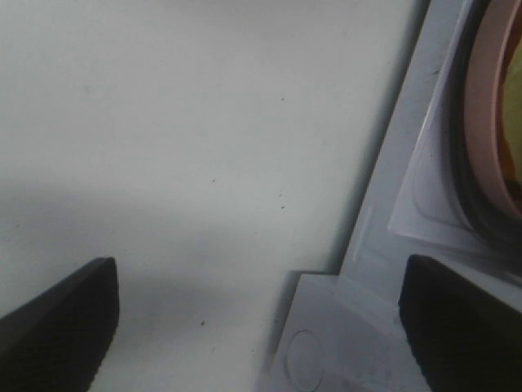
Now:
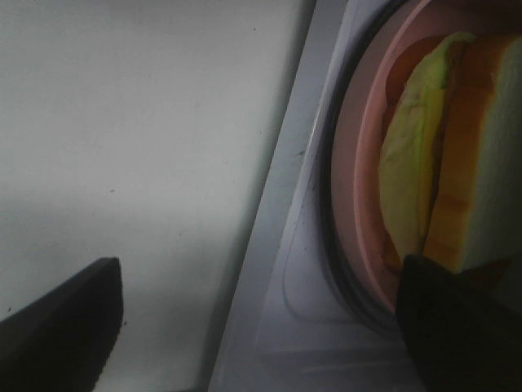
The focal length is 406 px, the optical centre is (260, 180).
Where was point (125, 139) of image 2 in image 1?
[295, 56]
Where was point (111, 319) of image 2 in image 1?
on the gripper
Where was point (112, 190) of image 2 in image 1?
[285, 97]
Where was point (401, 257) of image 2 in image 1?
[514, 167]
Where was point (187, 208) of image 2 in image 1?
[333, 119]
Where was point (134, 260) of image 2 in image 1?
[294, 155]
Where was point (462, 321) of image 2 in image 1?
on the gripper
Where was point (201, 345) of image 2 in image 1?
[334, 235]
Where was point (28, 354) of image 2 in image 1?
on the gripper
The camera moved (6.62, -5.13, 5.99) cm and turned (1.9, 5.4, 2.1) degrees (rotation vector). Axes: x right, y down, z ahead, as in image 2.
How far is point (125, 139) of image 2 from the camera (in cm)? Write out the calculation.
Same point in image 1: (295, 56)
Lens distortion: small
Without the rotation = (295, 56) rotated by (-1.9, -5.4, -2.1) degrees = (252, 70)
Parallax in x = 252 - 125 = 127 px
Pixels from centre = 252 - 260 = -8 px
Depth = (focal length * move right - pixels from centre * move ahead) / parallax = (406 * 6.62 - (-8) * 5.99) / 127 = (2687.72 - (-47.92)) / 127 = 2735.64 / 127 = 21.5 cm
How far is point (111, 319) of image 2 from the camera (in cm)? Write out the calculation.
Same point in image 1: it moves with the camera, so can't triangulate
Depth ≈ 11.0 cm
